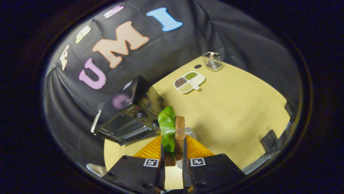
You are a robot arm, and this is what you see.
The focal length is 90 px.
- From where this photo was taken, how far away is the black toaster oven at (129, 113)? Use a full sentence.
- The black toaster oven at (129, 113) lies at roughly 0.222 m from the camera.
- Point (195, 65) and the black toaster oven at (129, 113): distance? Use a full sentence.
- The Euclidean distance from point (195, 65) to the black toaster oven at (129, 113) measures 0.518 m.
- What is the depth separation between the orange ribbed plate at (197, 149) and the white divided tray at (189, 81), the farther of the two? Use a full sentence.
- The camera's distance to the white divided tray at (189, 81) is greater than its distance to the orange ribbed plate at (197, 149) by 0.348 m.
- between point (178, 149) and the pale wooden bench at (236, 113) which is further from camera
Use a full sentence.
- Of the two, point (178, 149) and the pale wooden bench at (236, 113), the farther is the pale wooden bench at (236, 113).
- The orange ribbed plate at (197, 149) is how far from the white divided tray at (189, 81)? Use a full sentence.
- The estimated distance from the orange ribbed plate at (197, 149) to the white divided tray at (189, 81) is 0.394 m.
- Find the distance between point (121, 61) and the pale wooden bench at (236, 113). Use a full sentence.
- The segment joining point (121, 61) and the pale wooden bench at (236, 113) has a length of 0.749 m.
